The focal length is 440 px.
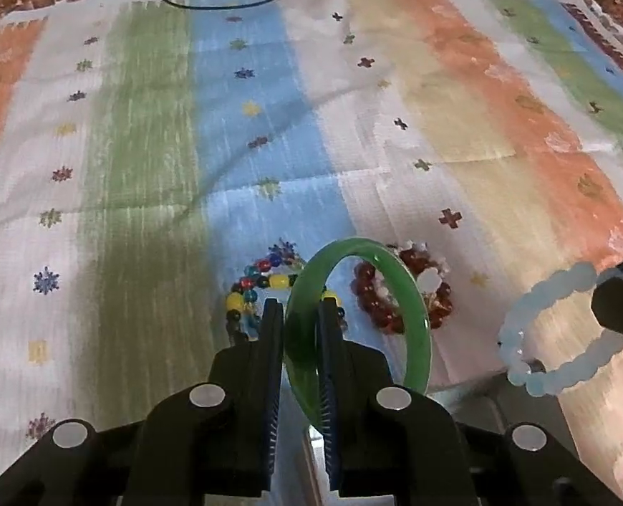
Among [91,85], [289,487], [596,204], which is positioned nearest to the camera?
[289,487]

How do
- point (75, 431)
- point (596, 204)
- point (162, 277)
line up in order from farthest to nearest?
1. point (596, 204)
2. point (162, 277)
3. point (75, 431)

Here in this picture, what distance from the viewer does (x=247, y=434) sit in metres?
0.076

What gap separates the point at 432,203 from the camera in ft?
1.183

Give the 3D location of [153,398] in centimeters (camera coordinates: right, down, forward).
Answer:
(-9.8, 9.3, 25.5)

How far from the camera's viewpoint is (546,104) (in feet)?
1.544

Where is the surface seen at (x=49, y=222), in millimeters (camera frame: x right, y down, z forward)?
(-214, -20, 316)

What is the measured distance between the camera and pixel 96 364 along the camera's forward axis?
261 mm

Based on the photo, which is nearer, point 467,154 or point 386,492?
point 386,492

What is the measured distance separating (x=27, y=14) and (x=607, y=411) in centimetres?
84.4

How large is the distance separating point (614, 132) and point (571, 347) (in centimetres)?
34.0

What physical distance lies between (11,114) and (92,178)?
0.544 ft

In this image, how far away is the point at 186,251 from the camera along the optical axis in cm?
32.0

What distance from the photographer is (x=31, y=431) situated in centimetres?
22.6

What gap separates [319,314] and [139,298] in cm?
21.3

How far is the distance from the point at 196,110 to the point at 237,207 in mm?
131

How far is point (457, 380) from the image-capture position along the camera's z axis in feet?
0.928

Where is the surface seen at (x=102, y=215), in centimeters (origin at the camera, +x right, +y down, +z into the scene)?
(-16.9, -2.8, 32.8)

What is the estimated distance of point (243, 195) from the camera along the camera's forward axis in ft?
1.157

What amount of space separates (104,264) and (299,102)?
0.806 feet

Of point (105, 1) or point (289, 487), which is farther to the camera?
point (105, 1)

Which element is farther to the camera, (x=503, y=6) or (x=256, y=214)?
(x=503, y=6)

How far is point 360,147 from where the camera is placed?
0.388 m
